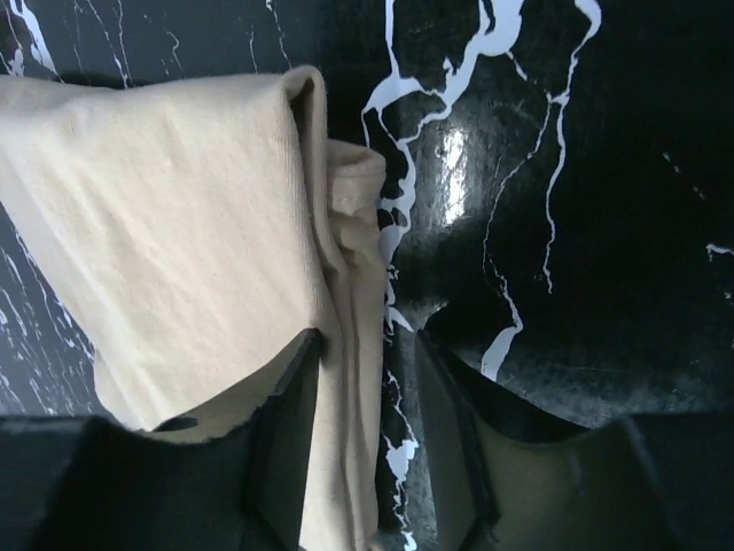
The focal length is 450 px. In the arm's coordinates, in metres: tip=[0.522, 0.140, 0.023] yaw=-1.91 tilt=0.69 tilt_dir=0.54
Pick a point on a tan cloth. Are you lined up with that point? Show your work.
Tan cloth: pixel (192, 215)
Going straight down, the gripper lands at: (366, 338)
Offset right in the image ≈ -0.063 m
Offset up in the image ≈ 0.036 m
Image right, in the arm's axes = (cos(yaw), sin(yaw)) = (cos(-1.91), sin(-1.91)) = (-0.333, -0.943)
Image up, in the arm's axes = (-sin(yaw), cos(yaw)) = (0.943, -0.333)
Move = offset right · image right + offset up · image up = -0.063 · (-0.333, -0.943) + 0.036 · (0.943, -0.333) = (0.055, 0.047) m
Target = tip + move = (0.522, 0.140) + (0.055, 0.047) = (0.577, 0.187) m
Length of the move = √(0.055² + 0.047²) = 0.072 m
Lined up (within 0.02 m)? 0.072 ≥ 0.02, so no
